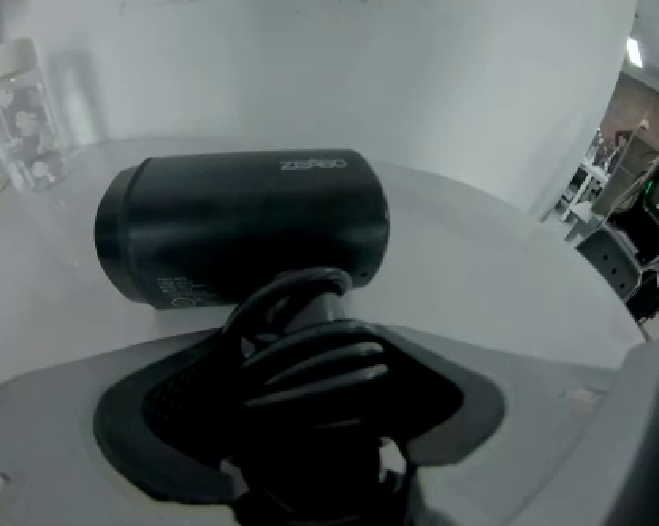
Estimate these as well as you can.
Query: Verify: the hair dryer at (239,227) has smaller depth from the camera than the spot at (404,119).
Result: Yep
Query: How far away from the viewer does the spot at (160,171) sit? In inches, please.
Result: The depth is 3.5 in.
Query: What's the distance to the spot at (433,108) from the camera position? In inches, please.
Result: Close to 14.4 in.
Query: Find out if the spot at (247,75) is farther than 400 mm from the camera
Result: Nope
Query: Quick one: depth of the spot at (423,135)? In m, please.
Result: The camera is 0.407 m from the spot at (423,135).
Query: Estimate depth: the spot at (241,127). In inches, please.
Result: Its depth is about 11.1 in.
